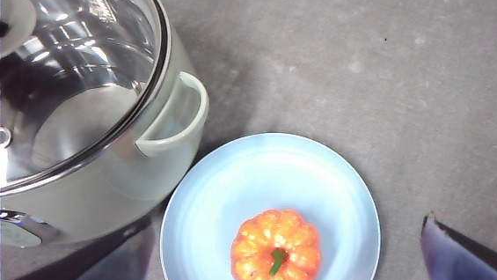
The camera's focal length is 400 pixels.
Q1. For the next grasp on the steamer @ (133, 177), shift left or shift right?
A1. Left.

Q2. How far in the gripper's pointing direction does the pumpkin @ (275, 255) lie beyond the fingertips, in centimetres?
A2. 15.1 cm.

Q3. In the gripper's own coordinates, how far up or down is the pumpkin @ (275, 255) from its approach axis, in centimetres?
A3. 12.2 cm down.

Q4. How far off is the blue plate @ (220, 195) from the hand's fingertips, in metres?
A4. 0.275 m.

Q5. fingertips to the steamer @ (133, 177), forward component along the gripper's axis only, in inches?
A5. 6.8 in.

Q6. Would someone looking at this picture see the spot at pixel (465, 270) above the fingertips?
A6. No.

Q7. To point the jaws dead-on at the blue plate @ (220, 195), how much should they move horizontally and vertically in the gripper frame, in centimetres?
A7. 6.8 cm left, then 11.4 cm down.

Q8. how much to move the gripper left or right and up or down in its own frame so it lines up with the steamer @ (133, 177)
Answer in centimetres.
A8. 12.4 cm left, then 6.3 cm down.

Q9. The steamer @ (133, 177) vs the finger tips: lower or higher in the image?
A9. Higher.

